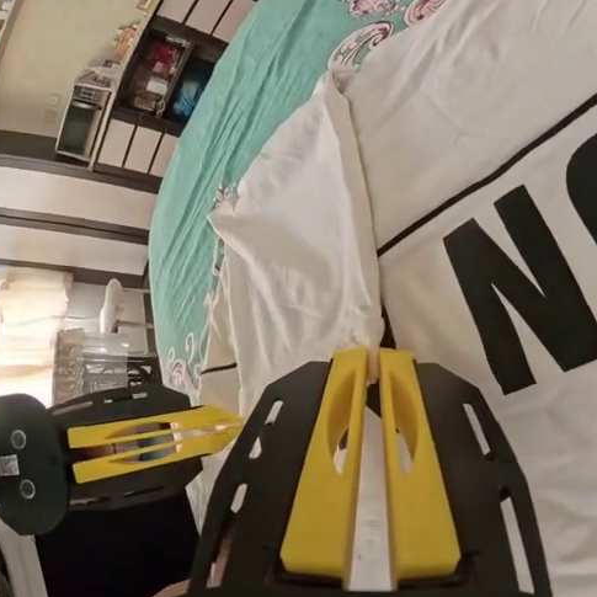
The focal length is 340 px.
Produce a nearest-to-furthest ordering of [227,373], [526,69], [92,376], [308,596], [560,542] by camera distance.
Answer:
[308,596] → [560,542] → [526,69] → [227,373] → [92,376]

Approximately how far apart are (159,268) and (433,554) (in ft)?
2.229

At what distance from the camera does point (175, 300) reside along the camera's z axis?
53.6 cm

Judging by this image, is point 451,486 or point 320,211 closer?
point 451,486

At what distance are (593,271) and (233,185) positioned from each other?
40.4 cm

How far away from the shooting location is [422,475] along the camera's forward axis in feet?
0.216

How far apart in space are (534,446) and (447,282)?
89 mm

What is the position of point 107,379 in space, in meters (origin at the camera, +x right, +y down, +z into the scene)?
(-1.235, 0.463, 2.017)

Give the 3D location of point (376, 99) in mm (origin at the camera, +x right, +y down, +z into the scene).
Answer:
(49, -144, 223)

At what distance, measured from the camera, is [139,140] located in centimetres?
244.3

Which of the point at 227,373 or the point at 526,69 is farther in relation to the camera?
the point at 227,373

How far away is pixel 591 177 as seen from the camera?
108 millimetres

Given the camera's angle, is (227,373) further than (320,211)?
Yes

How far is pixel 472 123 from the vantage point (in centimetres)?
16.0

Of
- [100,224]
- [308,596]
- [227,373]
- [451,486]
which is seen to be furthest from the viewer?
[100,224]

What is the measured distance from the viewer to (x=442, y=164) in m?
0.172

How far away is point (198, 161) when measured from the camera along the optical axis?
0.578 metres

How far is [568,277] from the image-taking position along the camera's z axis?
0.113 metres

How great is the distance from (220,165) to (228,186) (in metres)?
0.064

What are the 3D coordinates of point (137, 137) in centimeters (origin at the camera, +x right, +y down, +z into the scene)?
(-125.4, -124.4, 241.9)

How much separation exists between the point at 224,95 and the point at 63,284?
2929 mm

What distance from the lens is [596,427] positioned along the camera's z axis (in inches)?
3.70

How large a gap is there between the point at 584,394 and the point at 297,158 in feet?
0.844
